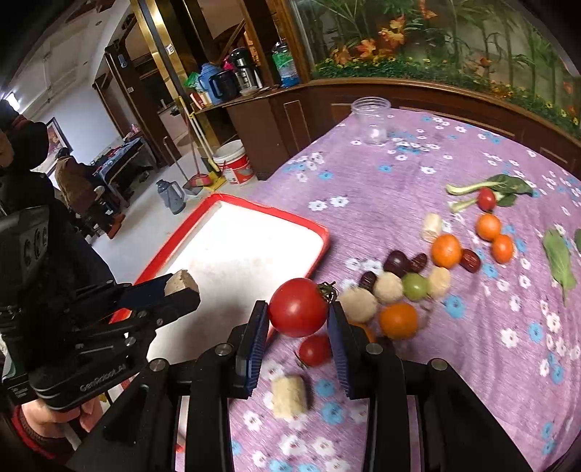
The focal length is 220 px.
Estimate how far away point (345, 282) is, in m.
0.234
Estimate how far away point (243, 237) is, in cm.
29.9
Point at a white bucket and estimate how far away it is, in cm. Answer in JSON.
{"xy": [231, 158], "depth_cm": 167.2}
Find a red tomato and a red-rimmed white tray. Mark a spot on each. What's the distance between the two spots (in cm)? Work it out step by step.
Red tomato: at (297, 307), depth ≈ 10.6 cm
Red-rimmed white tray: at (239, 248), depth ≈ 28.9 cm
Gap in the image plane ≈ 8.2 cm
Depth gap = 28.9 - 10.6 = 18.3 cm
Distance = √(gap in the image plane² + depth gap²) = √(8.2² + 18.3²) = 20.1 cm
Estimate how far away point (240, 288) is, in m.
0.254
